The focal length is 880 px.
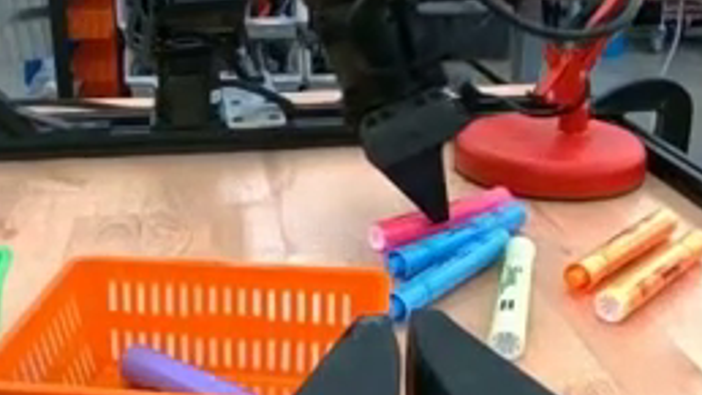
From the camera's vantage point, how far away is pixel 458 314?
0.494 metres

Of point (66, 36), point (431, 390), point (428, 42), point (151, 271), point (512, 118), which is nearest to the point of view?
point (431, 390)

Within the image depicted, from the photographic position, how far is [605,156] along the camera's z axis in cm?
66.9

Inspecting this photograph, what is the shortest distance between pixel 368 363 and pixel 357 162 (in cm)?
64.1

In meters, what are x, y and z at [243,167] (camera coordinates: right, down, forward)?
(-0.088, -0.024, 0.711)

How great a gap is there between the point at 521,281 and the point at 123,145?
377mm

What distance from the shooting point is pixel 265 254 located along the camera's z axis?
0.559 metres

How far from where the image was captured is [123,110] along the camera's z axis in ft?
2.572

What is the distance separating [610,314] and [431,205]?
0.132 m

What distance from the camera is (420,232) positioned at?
22.24 inches

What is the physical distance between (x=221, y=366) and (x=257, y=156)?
0.324 m

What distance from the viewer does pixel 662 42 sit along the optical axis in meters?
3.851

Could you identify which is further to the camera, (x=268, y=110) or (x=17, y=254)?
(x=268, y=110)

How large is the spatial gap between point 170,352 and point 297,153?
1.091 feet

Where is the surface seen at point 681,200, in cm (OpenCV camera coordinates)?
(23.9, 0.2, 65.7)

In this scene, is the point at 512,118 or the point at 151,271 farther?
the point at 512,118

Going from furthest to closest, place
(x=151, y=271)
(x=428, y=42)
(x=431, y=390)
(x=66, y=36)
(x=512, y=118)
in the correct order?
(x=66, y=36)
(x=512, y=118)
(x=428, y=42)
(x=151, y=271)
(x=431, y=390)

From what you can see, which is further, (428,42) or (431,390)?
(428,42)

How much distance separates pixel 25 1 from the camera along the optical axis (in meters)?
2.572

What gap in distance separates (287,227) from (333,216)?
0.038 m

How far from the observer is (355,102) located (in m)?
0.529

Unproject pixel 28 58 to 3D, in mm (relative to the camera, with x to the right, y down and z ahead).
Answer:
(-974, -418, 2617)

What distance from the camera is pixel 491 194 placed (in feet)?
2.089
